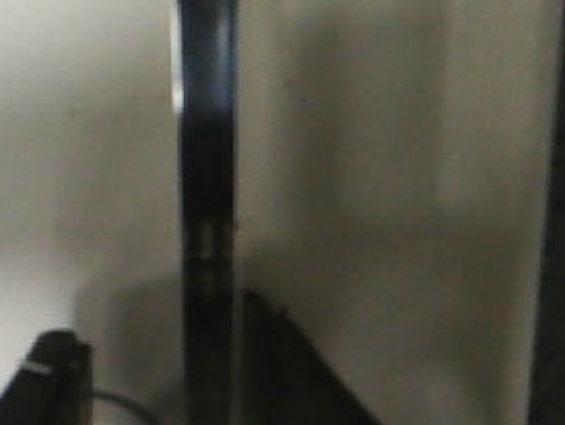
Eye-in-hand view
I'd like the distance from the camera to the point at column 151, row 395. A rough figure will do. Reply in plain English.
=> In camera coordinates, the point at column 151, row 395 has a depth of 132 millimeters.
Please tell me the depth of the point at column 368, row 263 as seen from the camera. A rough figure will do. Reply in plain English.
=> The distance between the lens and the point at column 368, row 263 is 124 millimeters.
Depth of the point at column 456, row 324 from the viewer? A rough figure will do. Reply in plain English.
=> The point at column 456, row 324 lies at roughly 127 millimeters from the camera.
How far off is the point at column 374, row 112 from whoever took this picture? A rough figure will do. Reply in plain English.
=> The distance between the lens and the point at column 374, row 112 is 116 millimeters.
